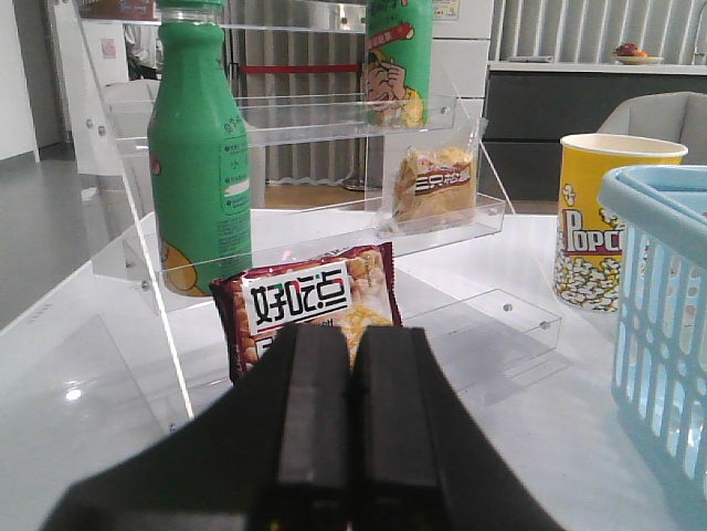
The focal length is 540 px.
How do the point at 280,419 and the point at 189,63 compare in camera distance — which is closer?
the point at 280,419

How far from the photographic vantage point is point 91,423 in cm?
40.9

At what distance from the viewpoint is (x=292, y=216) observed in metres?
0.909

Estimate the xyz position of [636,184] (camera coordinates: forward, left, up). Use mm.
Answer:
(353, -183, 37)

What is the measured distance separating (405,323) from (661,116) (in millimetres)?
1376

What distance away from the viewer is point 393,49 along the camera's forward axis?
1.691 ft

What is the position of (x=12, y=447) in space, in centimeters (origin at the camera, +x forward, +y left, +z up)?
(38.2, 24.0, -14.5)

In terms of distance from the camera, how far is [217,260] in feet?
1.220

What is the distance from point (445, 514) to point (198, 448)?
3.3cm

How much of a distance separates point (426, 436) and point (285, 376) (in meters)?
0.027

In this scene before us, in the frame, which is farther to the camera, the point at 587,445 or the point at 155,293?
the point at 587,445

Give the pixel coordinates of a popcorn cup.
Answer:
[602,221]

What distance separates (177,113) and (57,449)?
0.814 feet

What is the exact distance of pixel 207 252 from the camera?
371mm

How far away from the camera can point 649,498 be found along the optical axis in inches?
13.78

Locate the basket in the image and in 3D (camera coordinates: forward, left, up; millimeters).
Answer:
(663, 278), at (336, -190, -23)

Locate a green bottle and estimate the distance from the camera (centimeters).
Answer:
[199, 155], 35.0 centimeters

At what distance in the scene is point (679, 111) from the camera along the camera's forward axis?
1577 millimetres

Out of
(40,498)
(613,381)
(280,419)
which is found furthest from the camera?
(613,381)

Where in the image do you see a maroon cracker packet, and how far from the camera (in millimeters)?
[316,304], 375 millimeters

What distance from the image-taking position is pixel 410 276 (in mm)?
687

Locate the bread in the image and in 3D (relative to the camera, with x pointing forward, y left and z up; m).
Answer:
[435,183], at (0.481, -0.072, 0.051)
